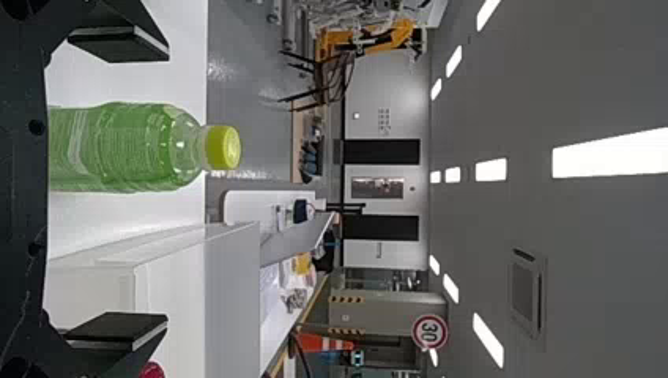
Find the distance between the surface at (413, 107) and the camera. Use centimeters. about 781.0 cm
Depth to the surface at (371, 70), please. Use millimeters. about 7672 mm
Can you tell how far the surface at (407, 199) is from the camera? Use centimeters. about 772.7 cm
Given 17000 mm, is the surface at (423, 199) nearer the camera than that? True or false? true
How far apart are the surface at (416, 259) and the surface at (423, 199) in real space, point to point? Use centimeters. about 139.8 cm
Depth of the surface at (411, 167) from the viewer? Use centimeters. about 774.3 cm
